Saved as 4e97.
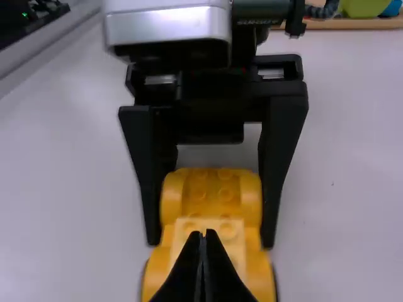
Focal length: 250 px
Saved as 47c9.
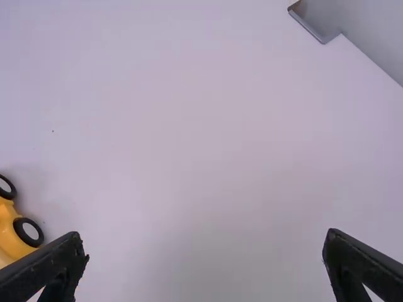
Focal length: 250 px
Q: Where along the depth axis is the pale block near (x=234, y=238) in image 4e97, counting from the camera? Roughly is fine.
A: 11 cm
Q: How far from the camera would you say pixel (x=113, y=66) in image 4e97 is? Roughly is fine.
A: 31 cm
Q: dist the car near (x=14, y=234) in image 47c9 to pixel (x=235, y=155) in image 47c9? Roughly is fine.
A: 19 cm
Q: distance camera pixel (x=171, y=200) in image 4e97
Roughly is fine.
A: 13 cm
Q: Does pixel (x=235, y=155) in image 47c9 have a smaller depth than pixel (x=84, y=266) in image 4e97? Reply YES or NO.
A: NO
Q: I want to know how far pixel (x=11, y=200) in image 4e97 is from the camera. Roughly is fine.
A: 17 cm
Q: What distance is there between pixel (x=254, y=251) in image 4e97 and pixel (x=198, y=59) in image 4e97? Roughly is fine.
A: 8 cm
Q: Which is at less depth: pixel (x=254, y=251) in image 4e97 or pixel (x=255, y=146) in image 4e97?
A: pixel (x=254, y=251) in image 4e97
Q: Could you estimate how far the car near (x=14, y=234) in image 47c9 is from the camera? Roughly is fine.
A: 18 cm
